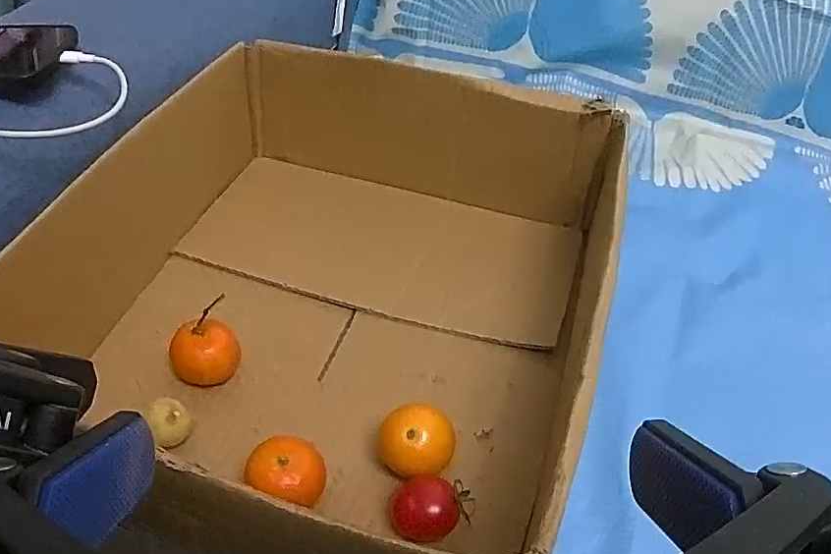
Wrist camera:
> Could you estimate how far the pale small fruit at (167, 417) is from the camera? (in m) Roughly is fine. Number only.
0.36
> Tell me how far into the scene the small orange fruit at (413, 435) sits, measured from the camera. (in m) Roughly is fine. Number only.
0.34
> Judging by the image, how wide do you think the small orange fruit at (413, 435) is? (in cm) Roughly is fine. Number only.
4
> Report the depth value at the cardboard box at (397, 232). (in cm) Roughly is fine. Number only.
52
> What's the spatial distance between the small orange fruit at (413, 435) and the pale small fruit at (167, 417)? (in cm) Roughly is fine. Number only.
13
